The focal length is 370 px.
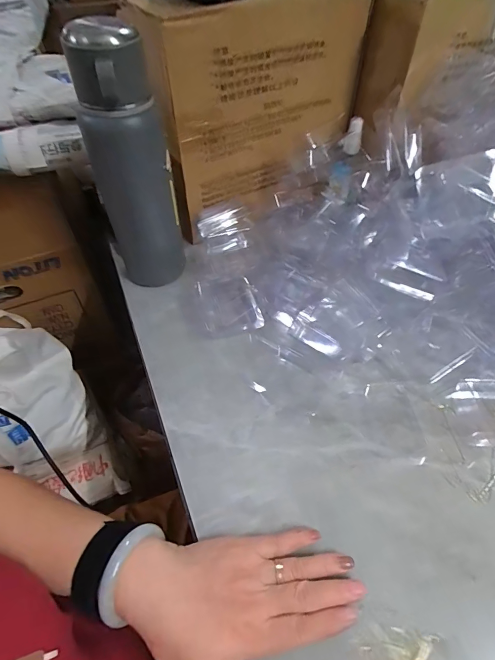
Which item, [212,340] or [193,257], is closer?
[212,340]

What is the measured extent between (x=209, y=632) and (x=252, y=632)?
0.03 m

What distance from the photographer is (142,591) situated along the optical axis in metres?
0.26

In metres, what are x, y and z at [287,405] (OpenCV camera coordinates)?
(0.044, 0.082, 0.402)

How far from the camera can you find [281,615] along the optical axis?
0.27m

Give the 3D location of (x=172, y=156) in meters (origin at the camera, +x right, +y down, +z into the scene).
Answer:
(-0.092, -0.213, 0.454)

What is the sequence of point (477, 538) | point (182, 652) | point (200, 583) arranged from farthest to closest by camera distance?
point (477, 538), point (200, 583), point (182, 652)

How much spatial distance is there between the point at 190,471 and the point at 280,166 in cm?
43.7

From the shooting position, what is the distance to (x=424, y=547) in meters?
0.31

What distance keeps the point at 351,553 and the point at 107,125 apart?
43.9 cm

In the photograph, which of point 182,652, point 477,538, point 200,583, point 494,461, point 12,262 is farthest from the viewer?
point 12,262

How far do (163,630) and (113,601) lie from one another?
0.133ft

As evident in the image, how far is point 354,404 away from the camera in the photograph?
1.308ft

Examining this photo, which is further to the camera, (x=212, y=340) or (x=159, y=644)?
(x=212, y=340)

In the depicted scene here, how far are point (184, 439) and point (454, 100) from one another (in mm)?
564

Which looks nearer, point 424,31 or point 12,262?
point 424,31

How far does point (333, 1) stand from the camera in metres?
0.44

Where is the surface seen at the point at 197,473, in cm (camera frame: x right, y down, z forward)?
(-4.8, 13.7, 35.2)

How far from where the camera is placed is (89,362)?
2.483 feet

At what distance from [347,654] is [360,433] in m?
0.17

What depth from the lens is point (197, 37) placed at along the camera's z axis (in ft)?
1.31

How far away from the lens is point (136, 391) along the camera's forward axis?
79.8 centimetres

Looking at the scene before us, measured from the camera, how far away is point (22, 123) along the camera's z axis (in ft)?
1.46
